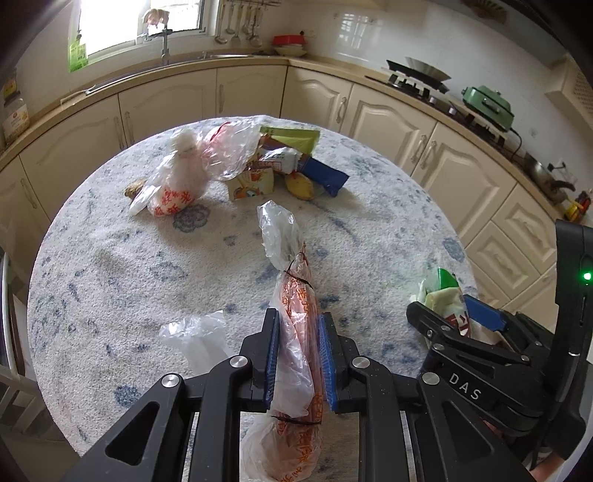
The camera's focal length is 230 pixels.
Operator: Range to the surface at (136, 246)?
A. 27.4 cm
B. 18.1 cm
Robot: B.
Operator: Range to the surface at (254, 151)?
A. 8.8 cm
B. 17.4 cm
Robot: B.
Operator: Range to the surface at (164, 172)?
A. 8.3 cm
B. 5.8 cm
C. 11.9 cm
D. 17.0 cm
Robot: D.
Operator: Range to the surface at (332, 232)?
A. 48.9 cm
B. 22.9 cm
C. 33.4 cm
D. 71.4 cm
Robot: B.
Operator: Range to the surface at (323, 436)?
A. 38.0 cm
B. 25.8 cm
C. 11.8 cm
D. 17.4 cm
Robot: C.
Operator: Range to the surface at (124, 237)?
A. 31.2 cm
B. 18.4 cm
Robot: B.
